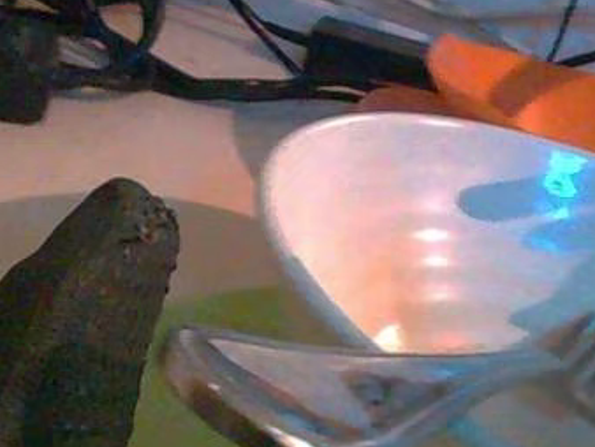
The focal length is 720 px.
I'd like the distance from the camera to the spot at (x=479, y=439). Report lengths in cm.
10.1 cm, roughly.
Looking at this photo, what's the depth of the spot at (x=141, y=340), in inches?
Depth: 3.5 in.
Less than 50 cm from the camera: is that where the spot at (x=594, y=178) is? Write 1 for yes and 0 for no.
1
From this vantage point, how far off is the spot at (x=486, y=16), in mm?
It's roughly 471 mm from the lens.
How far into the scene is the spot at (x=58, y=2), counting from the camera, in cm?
Maybe 41.1 cm.
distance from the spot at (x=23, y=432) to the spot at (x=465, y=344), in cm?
They're about 16.3 cm apart.
